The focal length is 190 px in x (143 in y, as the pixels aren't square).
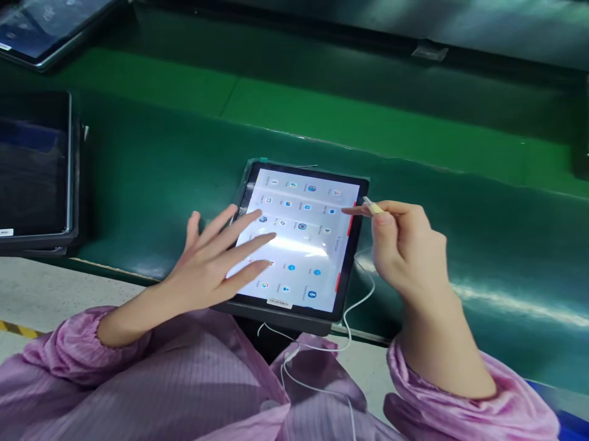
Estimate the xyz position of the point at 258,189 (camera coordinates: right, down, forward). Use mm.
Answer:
(-48, -55, 261)

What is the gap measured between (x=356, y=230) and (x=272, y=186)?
131 mm

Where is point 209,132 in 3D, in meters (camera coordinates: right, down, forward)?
(-0.130, -0.186, 0.279)

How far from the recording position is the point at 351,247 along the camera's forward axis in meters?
0.291

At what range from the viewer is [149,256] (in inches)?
8.72

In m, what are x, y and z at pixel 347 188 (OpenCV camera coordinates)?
(0.064, -0.058, 0.304)

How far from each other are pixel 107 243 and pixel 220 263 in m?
0.199

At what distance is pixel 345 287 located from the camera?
27.6 cm

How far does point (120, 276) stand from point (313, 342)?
0.356 metres

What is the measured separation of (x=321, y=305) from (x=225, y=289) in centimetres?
13.8

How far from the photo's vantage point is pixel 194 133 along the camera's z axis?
27.1cm

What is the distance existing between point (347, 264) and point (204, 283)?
185 millimetres

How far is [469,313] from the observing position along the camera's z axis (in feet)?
1.241

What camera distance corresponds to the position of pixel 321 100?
38.2 cm

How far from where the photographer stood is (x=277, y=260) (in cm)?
25.3

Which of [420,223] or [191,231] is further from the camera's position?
[420,223]

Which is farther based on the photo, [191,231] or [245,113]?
[245,113]

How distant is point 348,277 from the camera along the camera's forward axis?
28.1 centimetres

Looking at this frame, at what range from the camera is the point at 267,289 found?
9.58 inches

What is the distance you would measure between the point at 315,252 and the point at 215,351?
0.612ft

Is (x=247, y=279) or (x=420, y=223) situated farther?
(x=420, y=223)
